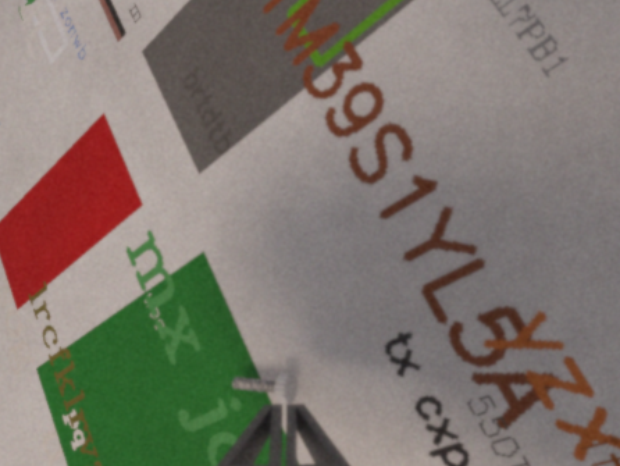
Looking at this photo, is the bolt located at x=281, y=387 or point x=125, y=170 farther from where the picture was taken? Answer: Point x=125, y=170
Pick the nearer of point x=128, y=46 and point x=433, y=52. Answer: Point x=433, y=52
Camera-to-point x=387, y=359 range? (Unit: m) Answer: 0.095 metres
